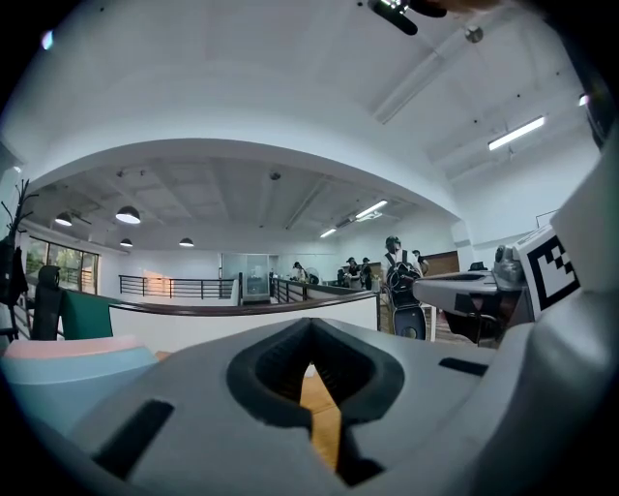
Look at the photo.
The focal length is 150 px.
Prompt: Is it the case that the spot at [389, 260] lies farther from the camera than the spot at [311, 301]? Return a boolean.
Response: True

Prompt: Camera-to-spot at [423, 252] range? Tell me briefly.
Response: The spot at [423, 252] is at a depth of 3.79 meters.

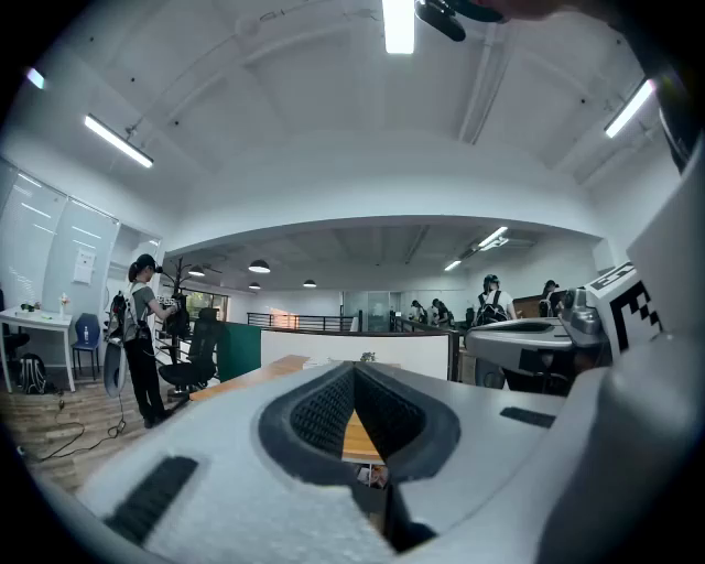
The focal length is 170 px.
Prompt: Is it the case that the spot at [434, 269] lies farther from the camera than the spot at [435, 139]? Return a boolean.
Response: True

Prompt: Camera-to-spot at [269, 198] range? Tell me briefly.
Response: The spot at [269, 198] is at a depth of 1.97 meters.

